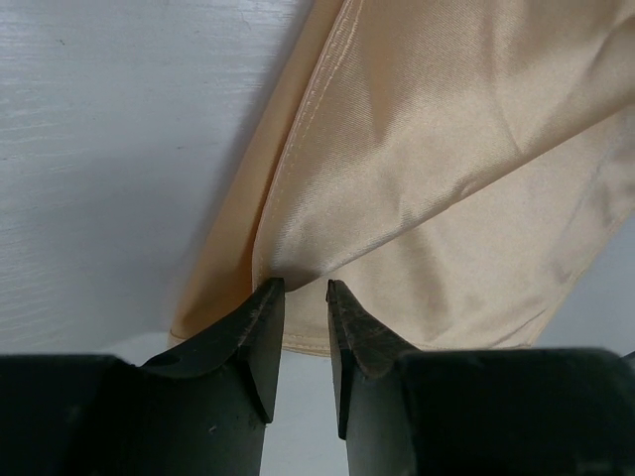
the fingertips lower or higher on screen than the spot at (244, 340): Higher
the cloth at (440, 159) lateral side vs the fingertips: Right
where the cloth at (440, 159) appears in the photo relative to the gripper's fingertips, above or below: Above
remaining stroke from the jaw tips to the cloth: 45 millimetres
